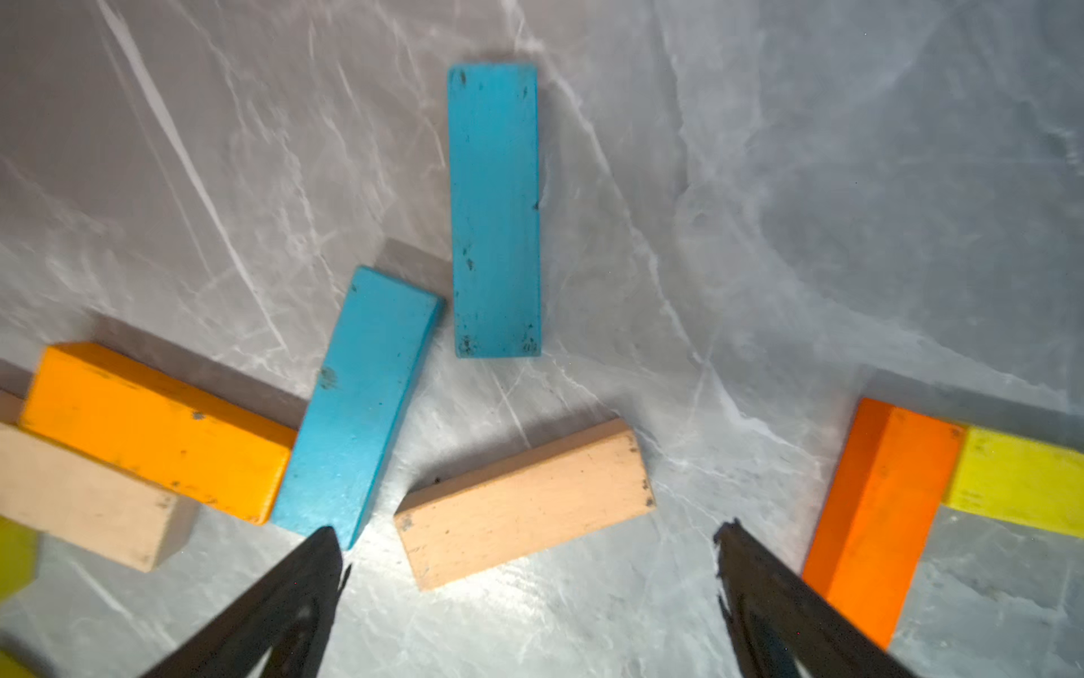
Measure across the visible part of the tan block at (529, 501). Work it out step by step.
Real span ≈ 9.1 cm
Endpoints: (404, 546), (643, 461)
Apparent span = √((643 − 404)² + (546 − 461)²) = 254 px
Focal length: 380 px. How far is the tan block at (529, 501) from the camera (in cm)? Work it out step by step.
Distance from the camera = focal length × real span / apparent span = 380 × 9.1 / 254 = 13.6 cm
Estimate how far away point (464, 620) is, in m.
0.15
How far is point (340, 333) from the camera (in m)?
0.13
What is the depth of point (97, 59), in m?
0.14
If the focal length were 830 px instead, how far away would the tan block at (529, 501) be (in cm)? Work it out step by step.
Distance from the camera = focal length × real span / apparent span = 830 × 9.1 / 254 = 29.7 cm
